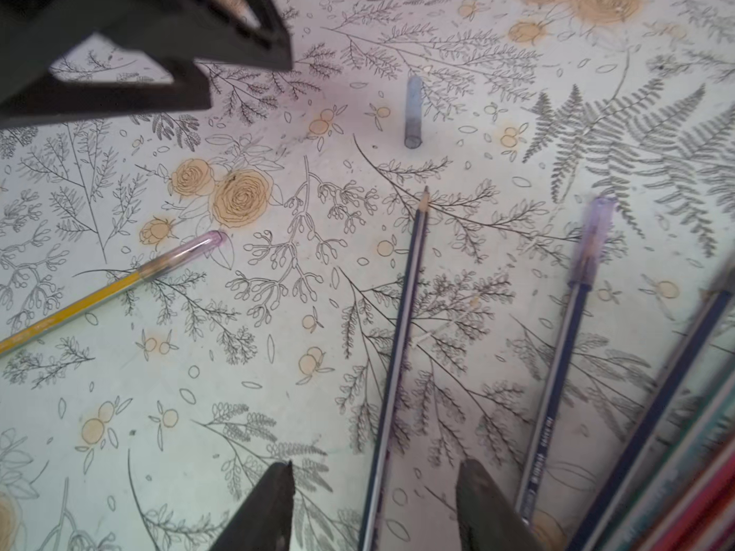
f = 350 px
Between the surface at (x=420, y=248) and the surface at (x=538, y=486), the greater distance from the camera belongs to the surface at (x=420, y=248).
Between the surface at (x=714, y=420) and the surface at (x=580, y=71), the greater distance from the camera belongs to the surface at (x=580, y=71).
Between the surface at (x=693, y=15) and the surface at (x=504, y=346), the greater distance from the camera belongs to the surface at (x=693, y=15).
From the surface at (x=420, y=248) to the surface at (x=714, y=420) it is 14 centimetres.
The estimated depth of the surface at (x=208, y=297) from the camera is 20 centimetres.
The direct distance between the surface at (x=504, y=346) and the surface at (x=538, y=486) works out to 5 centimetres.
